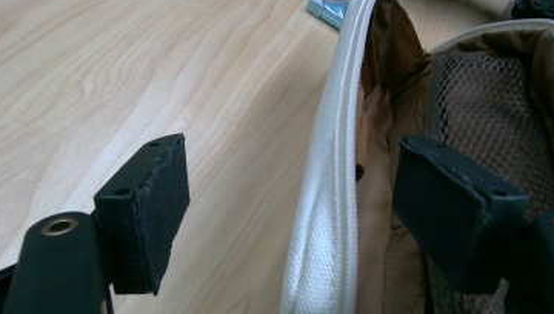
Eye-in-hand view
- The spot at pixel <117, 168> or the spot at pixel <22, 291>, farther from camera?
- The spot at pixel <117, 168>.
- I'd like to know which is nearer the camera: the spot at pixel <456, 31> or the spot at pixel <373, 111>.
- The spot at pixel <373, 111>.
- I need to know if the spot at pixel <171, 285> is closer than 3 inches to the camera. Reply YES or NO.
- NO.
